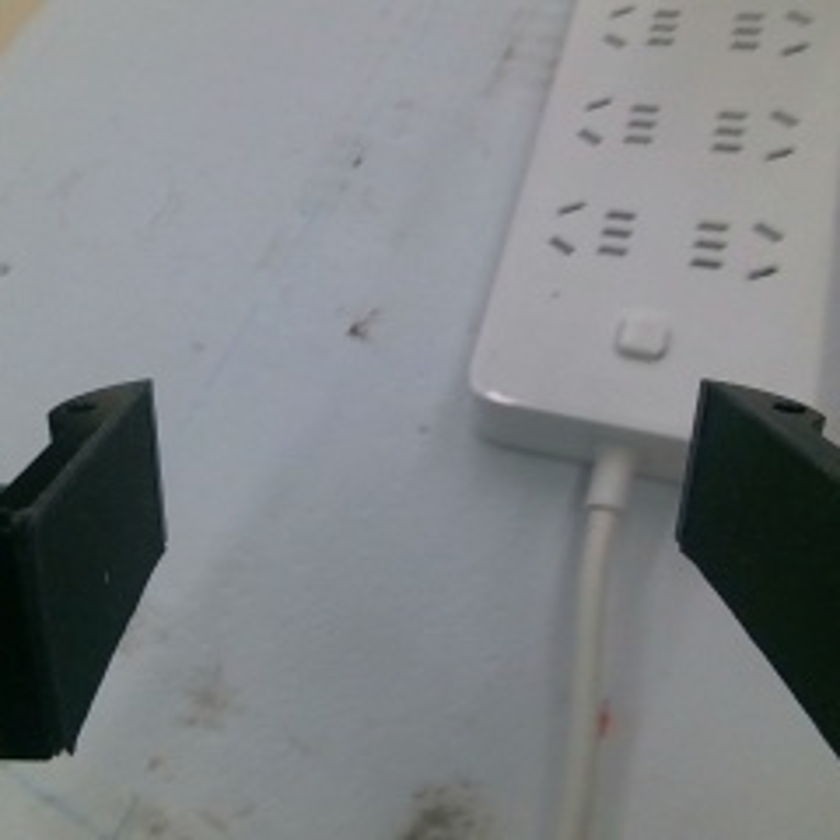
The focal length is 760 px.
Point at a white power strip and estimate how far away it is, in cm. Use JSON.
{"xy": [659, 288], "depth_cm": 20.9}
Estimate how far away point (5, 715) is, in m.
0.07
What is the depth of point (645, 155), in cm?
22.9
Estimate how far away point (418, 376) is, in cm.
24.7
